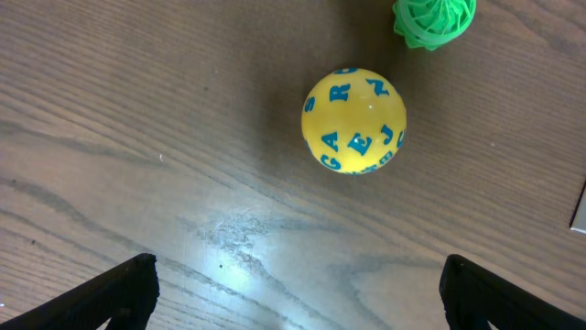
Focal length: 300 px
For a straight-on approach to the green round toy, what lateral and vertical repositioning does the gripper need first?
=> right by 9.2 cm; up by 7.2 cm
